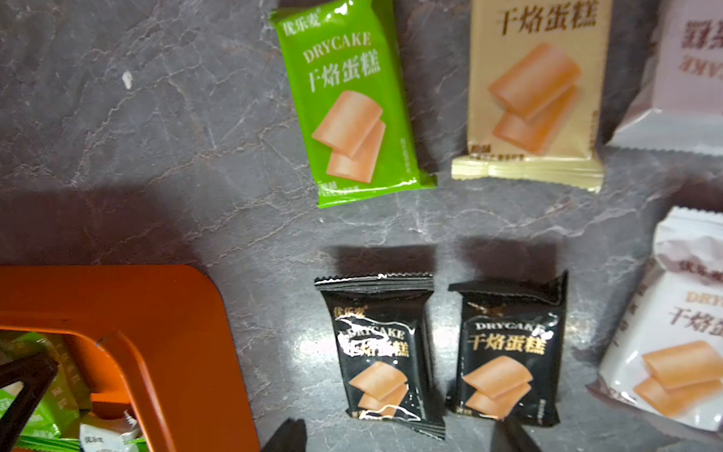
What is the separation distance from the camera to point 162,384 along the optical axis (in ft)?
0.542

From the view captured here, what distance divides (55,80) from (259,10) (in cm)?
12.0

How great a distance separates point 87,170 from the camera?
0.685ft

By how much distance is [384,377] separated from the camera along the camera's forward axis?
17.0 cm

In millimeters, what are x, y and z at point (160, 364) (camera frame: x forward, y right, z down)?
(165, -88, 58)

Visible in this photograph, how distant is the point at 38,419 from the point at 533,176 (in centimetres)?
31.6

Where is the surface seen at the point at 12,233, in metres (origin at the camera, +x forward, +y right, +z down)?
(0.241, -0.213, 0.005)

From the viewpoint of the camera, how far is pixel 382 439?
201mm

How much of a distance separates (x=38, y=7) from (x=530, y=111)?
23.0 cm

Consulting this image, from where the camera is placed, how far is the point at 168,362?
0.170 meters

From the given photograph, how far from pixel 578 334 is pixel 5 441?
0.287 metres

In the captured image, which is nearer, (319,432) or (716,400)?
(716,400)

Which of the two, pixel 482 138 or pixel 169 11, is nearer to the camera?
pixel 482 138

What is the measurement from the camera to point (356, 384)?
0.580 ft

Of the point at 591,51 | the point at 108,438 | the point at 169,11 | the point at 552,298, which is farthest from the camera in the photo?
the point at 108,438

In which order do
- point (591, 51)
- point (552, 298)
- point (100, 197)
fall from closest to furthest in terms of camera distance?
point (591, 51), point (552, 298), point (100, 197)

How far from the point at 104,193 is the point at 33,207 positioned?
0.185ft

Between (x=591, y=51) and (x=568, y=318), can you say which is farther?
(x=568, y=318)

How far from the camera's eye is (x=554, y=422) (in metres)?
0.153

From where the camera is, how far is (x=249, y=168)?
0.178 m

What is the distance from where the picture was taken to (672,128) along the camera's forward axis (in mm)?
112

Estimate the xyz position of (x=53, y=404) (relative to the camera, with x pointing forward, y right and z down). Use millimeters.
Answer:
(241, -192, 106)

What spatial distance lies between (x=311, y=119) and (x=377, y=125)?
1.07 inches
